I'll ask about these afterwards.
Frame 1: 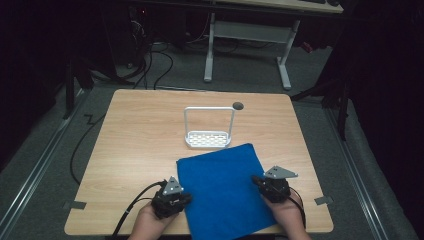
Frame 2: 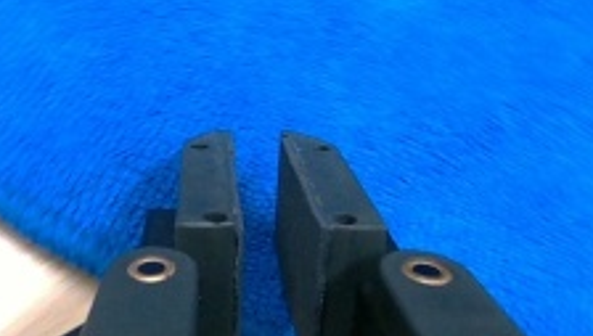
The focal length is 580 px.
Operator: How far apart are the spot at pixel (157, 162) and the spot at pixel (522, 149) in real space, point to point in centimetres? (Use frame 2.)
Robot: Approximately 10.3cm
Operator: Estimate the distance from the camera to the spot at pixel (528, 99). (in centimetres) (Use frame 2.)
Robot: Approximately 18.3cm
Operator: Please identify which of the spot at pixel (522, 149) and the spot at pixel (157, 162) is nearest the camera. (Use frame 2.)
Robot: The spot at pixel (157, 162)
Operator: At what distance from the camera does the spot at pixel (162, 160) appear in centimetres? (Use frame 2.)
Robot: Approximately 13.3cm
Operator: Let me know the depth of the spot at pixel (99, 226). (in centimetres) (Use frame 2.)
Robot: Approximately 11.6cm
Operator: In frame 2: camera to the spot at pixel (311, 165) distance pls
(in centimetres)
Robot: Approximately 9.5cm
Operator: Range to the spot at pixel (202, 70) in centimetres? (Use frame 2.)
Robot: Approximately 15.9cm
